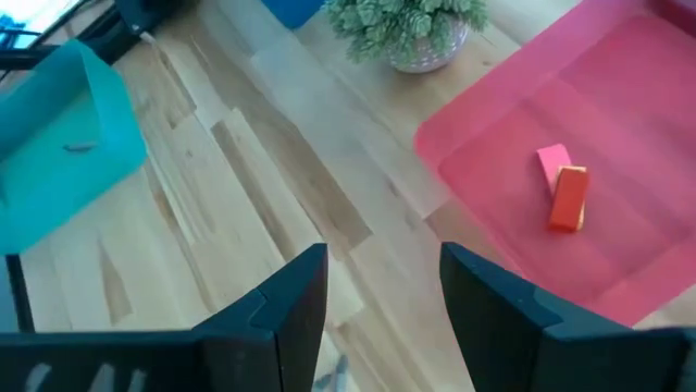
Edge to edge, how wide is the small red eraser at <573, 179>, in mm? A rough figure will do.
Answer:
roughly 21 mm
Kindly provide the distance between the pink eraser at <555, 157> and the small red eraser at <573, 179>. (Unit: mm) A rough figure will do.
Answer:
~35 mm
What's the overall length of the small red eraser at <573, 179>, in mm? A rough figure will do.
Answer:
Roughly 47 mm at its longest.
